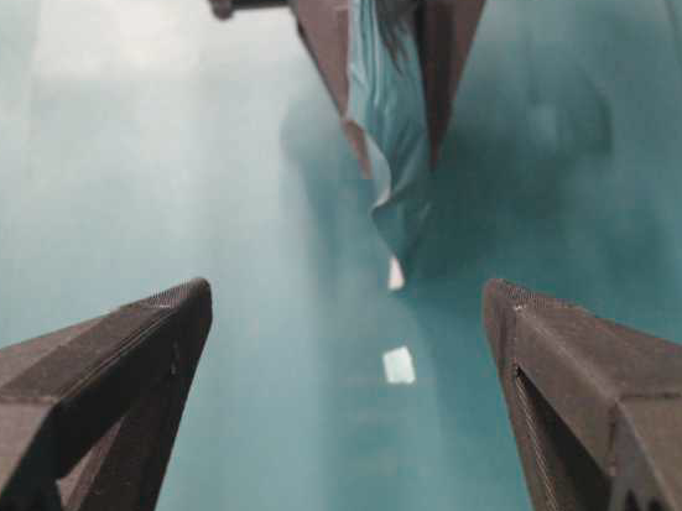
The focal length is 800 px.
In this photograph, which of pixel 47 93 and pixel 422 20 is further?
pixel 47 93

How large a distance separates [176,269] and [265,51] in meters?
0.13

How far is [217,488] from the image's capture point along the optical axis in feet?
1.15

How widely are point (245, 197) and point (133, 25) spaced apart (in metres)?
0.12

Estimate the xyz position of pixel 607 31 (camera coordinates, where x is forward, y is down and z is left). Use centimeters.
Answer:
(41.1, -11.5, -13.6)

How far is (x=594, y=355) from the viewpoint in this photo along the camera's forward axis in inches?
4.09

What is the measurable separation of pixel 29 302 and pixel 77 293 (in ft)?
0.08

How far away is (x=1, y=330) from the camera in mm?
383

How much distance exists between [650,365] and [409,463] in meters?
0.26

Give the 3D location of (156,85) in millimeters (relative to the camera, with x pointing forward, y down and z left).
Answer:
(424, -89, 96)

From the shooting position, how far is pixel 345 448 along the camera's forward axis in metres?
0.35

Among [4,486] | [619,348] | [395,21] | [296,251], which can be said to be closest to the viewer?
[4,486]

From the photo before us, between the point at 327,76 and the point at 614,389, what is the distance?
0.25m

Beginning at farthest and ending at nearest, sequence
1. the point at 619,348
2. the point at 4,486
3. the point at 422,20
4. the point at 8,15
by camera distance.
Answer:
1. the point at 8,15
2. the point at 422,20
3. the point at 619,348
4. the point at 4,486

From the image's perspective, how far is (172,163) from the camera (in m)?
0.41

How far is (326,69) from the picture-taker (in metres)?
0.33

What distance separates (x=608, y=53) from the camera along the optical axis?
406 mm

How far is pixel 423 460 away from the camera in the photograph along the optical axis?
0.35 m

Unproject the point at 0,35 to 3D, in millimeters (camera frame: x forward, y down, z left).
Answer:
(444, -120, 186)

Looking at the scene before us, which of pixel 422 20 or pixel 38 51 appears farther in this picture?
pixel 38 51

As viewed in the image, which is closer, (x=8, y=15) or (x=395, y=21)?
(x=395, y=21)

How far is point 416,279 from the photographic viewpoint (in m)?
0.38

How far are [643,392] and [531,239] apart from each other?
29.1cm
